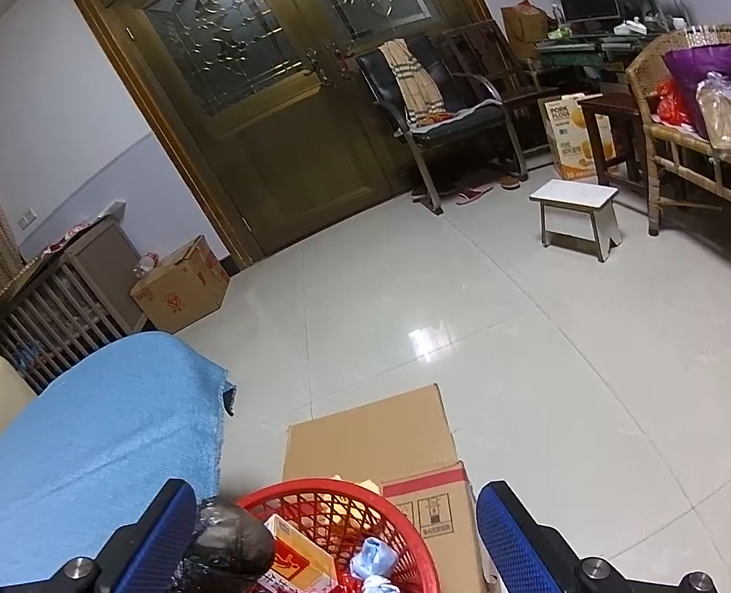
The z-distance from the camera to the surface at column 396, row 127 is 7.3 ft.
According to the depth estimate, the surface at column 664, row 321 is 3.1 ft from the camera.
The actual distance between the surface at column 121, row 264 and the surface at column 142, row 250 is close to 1.0 ft.
